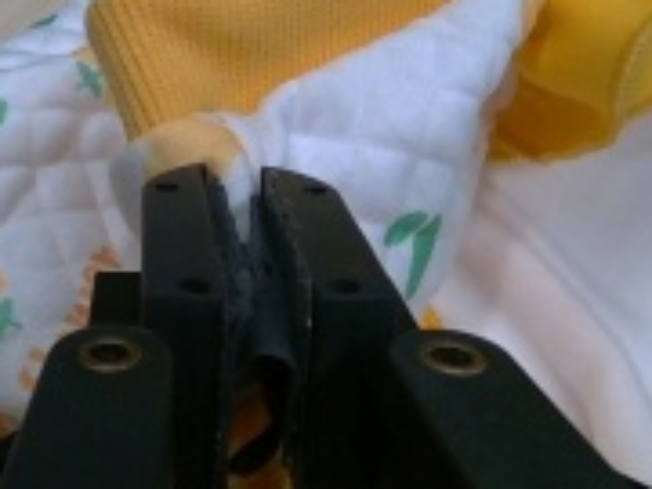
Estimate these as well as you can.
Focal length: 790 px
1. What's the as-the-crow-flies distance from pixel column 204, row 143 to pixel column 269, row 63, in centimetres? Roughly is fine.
Approximately 2 centimetres
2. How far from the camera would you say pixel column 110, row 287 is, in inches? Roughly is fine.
Approximately 3 inches
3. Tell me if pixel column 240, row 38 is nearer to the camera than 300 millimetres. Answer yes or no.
Yes
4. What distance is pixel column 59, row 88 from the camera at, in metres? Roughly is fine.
Approximately 0.14 metres
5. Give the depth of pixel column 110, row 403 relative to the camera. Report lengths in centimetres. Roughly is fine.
Approximately 6 centimetres
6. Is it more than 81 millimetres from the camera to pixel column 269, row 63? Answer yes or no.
Yes
